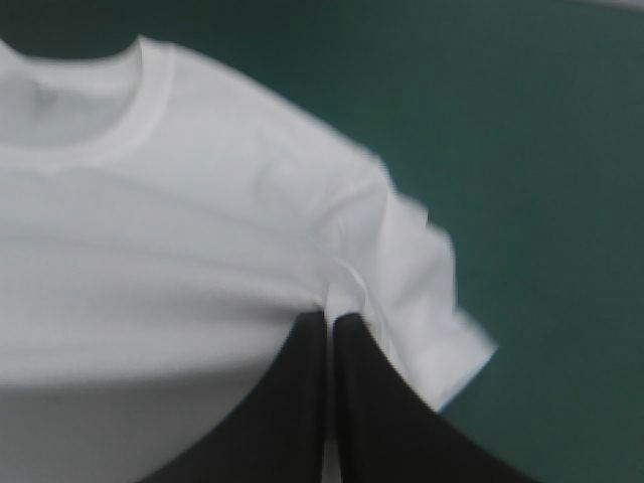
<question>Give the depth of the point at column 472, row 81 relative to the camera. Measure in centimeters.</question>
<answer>It's roughly 39.0 centimeters from the lens.</answer>
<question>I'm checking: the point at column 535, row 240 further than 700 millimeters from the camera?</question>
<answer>No.</answer>
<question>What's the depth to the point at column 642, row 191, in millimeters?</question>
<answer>Roughly 349 millimeters from the viewpoint.</answer>
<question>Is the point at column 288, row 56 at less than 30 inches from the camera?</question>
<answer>Yes.</answer>
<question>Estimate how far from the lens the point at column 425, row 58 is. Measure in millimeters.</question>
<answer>It's roughly 401 millimeters from the lens.</answer>
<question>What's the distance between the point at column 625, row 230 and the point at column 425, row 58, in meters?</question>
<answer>About 0.194 meters.</answer>
